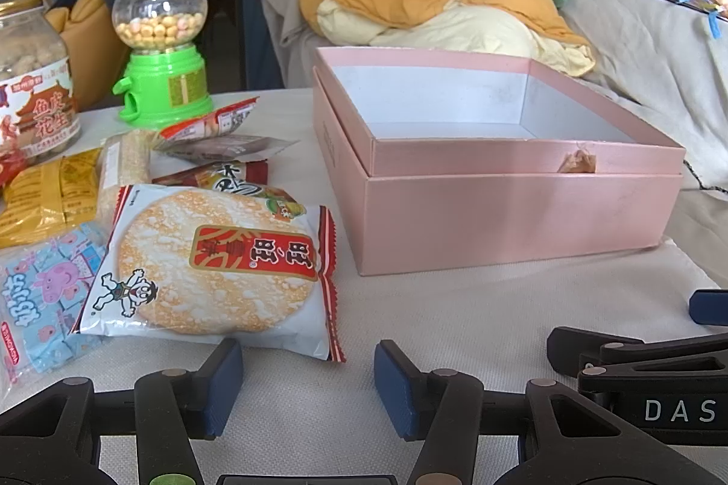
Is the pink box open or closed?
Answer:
The pink box is open at the top.
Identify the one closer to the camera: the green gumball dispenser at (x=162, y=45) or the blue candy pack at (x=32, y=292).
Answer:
The blue candy pack
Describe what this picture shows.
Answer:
Several packaged snacks, a jar, a green dispenser and a pink box sit on a white cloth surface in front of a robot gripper.
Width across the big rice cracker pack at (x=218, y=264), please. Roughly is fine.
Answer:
0.09 metres
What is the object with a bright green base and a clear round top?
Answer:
A candy dispenser
